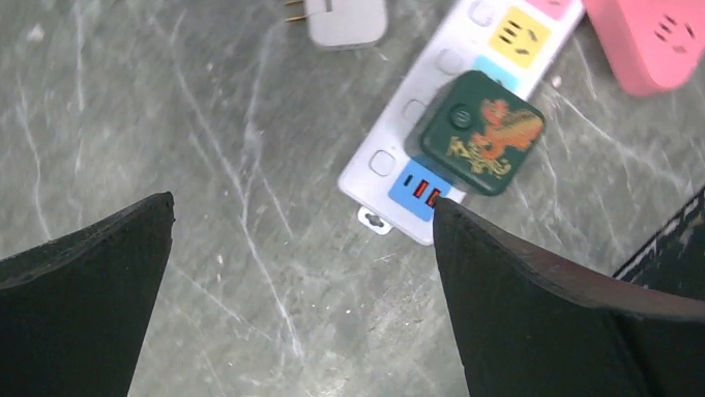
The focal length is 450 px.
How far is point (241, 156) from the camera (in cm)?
33.6
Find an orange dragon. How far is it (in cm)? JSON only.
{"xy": [513, 128], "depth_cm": 24.7}
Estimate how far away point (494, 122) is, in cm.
24.7
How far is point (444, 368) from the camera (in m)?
0.329
